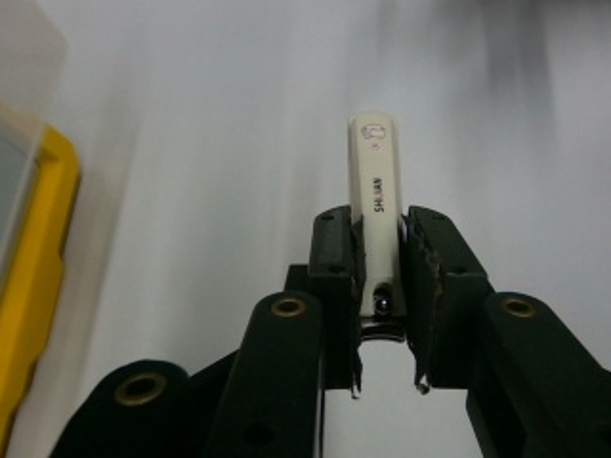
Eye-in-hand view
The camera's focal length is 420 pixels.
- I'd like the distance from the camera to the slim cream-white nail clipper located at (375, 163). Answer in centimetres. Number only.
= 10
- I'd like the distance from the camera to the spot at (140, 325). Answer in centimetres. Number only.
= 24
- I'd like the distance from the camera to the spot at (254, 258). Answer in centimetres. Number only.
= 25
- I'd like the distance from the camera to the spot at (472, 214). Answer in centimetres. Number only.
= 24
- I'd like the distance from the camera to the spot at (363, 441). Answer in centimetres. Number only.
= 20
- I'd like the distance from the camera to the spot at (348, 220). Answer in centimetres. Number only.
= 9
